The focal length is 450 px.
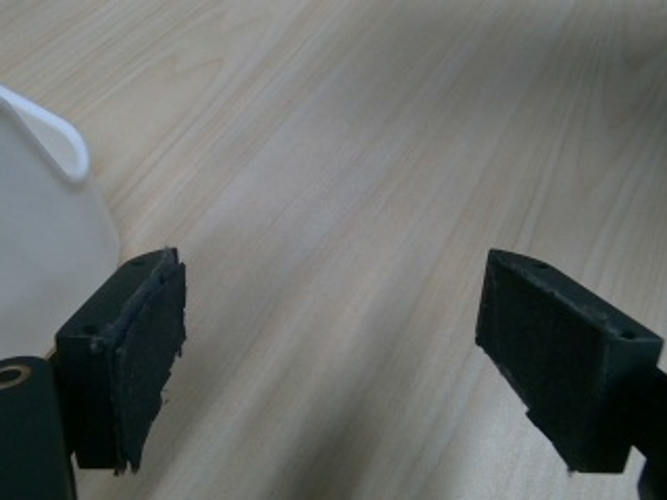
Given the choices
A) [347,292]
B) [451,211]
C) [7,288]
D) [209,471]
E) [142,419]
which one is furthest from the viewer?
[451,211]

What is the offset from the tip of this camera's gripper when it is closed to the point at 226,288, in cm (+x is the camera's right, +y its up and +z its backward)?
(-3.7, -0.7, -4.1)

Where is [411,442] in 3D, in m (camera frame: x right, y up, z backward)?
(0.023, -0.057, -0.136)

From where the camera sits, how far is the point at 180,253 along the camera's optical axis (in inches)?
6.28

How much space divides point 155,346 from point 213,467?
0.067 meters

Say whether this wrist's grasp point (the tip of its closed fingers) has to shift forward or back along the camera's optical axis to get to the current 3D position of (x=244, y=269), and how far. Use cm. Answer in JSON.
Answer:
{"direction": "forward", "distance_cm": 4.6}

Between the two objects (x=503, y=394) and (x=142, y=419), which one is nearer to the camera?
(x=142, y=419)

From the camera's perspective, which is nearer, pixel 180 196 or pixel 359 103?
pixel 180 196

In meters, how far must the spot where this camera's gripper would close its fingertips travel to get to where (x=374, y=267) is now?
0.052

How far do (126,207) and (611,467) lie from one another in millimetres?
162

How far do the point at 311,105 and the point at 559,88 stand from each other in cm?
11.5

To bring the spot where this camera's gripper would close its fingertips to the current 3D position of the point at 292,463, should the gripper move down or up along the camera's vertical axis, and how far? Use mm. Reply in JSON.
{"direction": "down", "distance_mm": 55}

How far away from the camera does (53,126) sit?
118 millimetres

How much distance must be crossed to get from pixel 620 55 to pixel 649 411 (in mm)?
219

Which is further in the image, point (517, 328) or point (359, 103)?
point (359, 103)

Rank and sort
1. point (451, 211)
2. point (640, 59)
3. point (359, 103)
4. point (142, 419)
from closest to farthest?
point (142, 419) < point (451, 211) < point (359, 103) < point (640, 59)

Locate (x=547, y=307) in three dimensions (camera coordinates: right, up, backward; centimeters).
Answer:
(3.7, -1.0, -8.1)

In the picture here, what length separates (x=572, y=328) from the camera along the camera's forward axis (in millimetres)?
76

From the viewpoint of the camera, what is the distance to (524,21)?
0.788ft

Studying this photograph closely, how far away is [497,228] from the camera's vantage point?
0.577 ft

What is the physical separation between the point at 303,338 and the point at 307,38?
15.3 centimetres

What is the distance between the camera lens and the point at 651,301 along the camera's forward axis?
0.545ft

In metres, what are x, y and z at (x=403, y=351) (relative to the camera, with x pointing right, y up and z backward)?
(0.022, -0.033, -0.149)

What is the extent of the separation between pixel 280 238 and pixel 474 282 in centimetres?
7.1

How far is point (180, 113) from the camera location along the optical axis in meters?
0.192

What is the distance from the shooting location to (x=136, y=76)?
202 millimetres

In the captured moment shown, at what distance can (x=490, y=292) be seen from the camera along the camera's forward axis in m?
0.097
